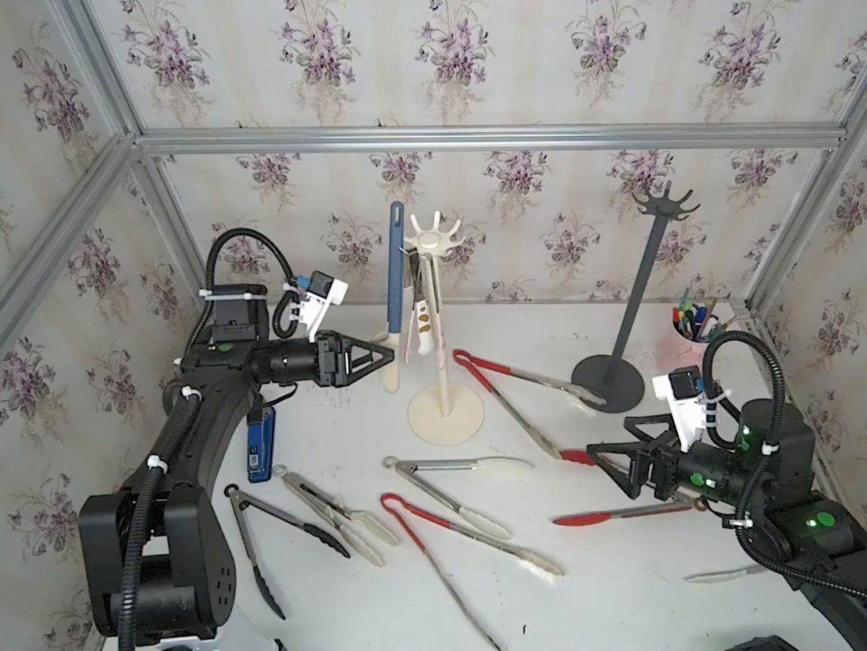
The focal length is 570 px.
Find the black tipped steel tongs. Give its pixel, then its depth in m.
(242, 497), 0.927 m
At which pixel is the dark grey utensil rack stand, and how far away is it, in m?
(609, 383), 1.085 m
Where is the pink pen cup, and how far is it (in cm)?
(691, 321), 104.6 cm
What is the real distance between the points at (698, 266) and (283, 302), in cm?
88.2
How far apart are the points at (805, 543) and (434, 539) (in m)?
0.541
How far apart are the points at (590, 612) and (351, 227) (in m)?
0.814
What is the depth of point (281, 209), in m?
1.098
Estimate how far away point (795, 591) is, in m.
0.543
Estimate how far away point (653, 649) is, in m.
0.801
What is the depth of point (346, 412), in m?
1.065
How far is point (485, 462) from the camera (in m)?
0.959
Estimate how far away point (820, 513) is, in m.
0.547
